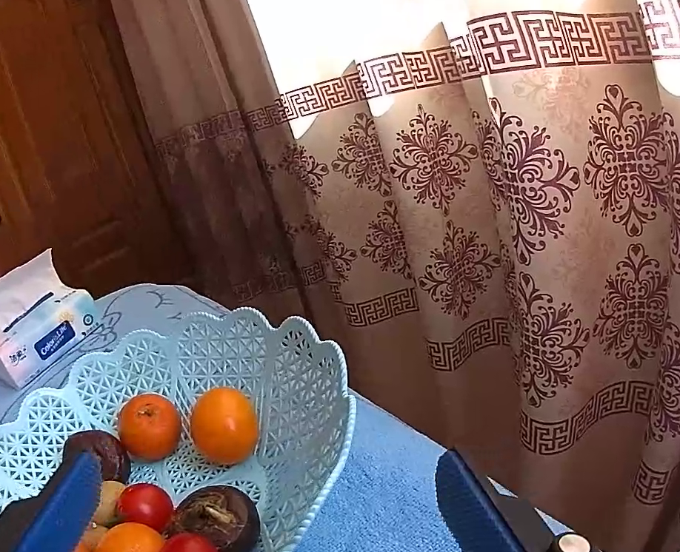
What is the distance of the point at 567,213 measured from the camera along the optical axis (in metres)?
0.359

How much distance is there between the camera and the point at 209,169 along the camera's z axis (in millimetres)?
1015

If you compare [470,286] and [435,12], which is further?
[470,286]

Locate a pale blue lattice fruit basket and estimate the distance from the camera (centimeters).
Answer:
(307,392), 22.6 centimeters

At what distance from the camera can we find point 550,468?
0.459 m

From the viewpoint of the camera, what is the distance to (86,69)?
115.8cm

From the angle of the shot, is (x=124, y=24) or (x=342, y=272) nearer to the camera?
(x=342, y=272)

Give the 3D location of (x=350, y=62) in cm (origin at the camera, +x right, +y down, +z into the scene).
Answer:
(2.9, -35.9, 70.8)

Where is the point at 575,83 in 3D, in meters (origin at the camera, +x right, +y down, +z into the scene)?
(0.210, -0.171, 0.336)

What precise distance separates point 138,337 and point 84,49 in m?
1.323

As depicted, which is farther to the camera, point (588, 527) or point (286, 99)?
point (286, 99)

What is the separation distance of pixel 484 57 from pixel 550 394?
1.067 ft

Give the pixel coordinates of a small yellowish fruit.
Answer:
(110,499)

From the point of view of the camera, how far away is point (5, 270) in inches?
44.74

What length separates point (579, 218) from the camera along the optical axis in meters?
0.365

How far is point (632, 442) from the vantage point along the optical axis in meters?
0.464

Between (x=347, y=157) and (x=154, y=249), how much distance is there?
0.859 metres

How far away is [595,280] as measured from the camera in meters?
0.399

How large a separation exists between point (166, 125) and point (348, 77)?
543mm
